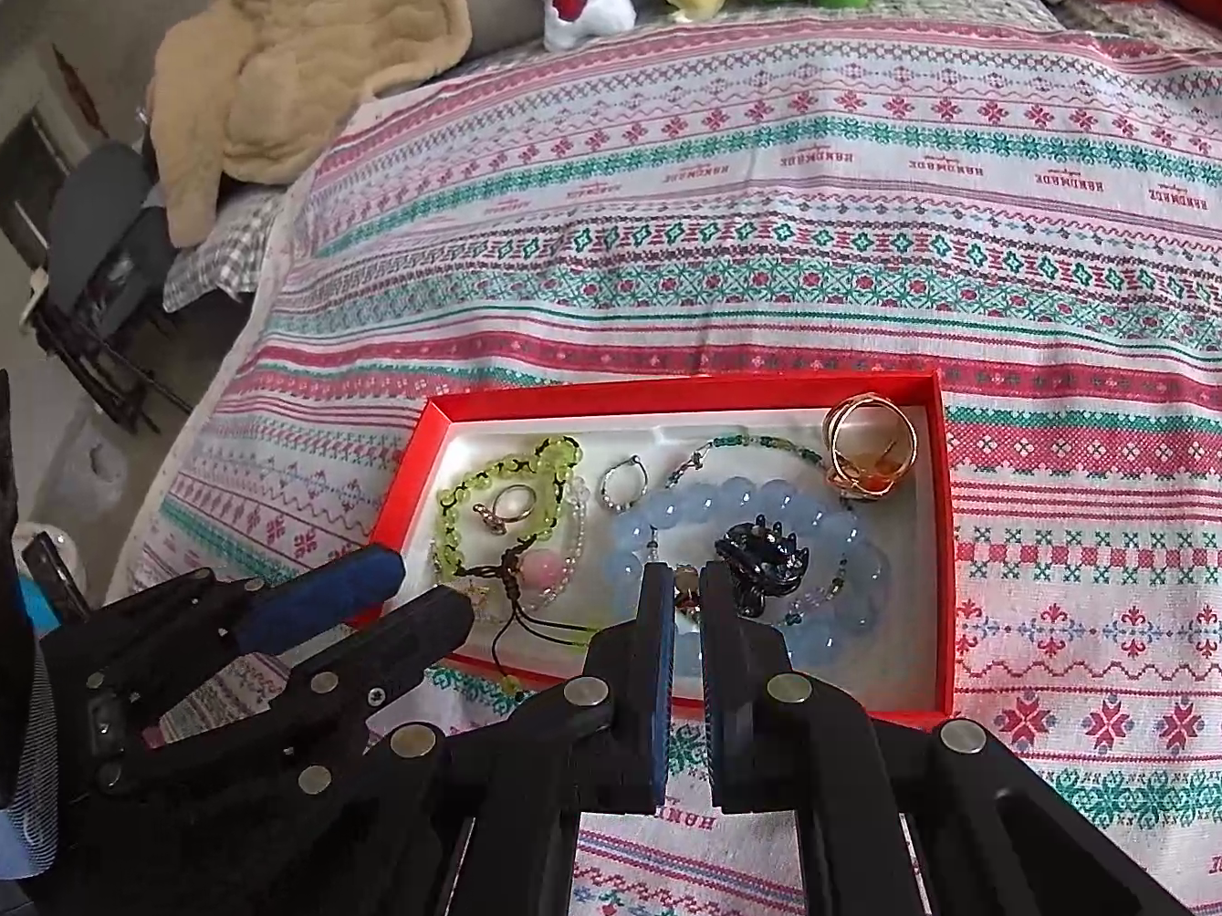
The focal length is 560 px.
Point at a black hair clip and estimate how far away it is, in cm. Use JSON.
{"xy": [764, 551], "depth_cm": 14.4}
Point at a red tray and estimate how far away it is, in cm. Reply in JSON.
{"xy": [942, 551], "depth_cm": 12.3}
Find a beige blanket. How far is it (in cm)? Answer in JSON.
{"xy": [322, 22], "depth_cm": 56.3}
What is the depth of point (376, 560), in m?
0.155
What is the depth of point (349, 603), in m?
0.146
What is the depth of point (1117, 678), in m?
0.123
